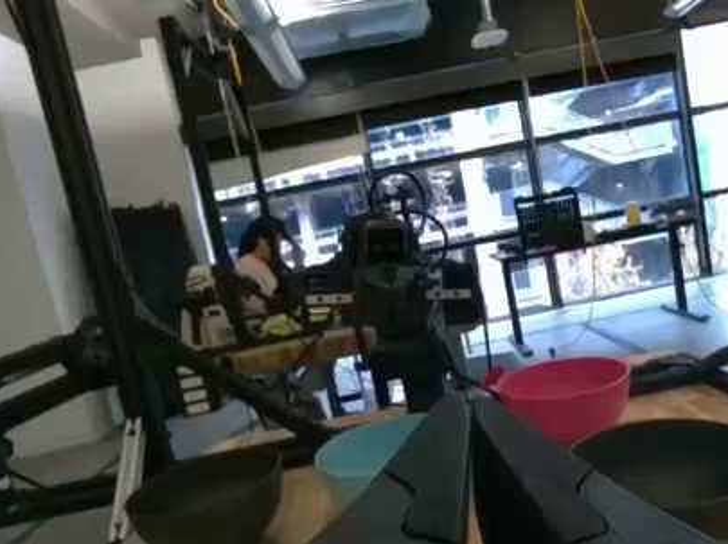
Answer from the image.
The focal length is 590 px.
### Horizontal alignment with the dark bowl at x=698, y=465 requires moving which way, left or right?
Confirmed: right.

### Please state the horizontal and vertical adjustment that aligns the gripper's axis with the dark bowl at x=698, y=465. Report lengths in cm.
It's 20.9 centimeters right and 22.0 centimeters down in the gripper's frame.

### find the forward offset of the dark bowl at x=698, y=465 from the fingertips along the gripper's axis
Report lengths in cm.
Still 30.1 centimeters.

